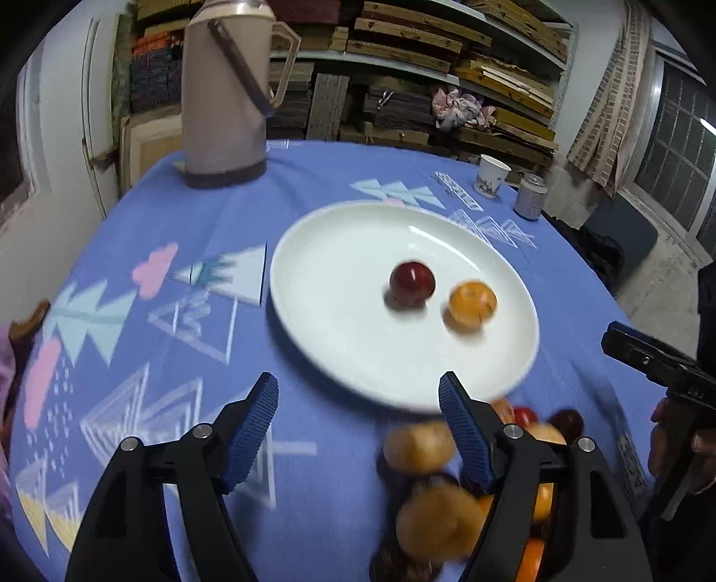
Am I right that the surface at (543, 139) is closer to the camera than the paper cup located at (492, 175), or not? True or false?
False.
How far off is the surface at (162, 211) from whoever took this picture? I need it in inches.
12.5 inches.
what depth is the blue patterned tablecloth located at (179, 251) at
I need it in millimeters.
266 millimeters.
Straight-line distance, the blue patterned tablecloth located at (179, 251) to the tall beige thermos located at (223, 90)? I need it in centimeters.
24.8 centimeters.
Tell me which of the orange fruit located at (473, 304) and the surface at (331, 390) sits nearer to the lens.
The surface at (331, 390).
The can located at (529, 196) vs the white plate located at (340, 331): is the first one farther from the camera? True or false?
True.
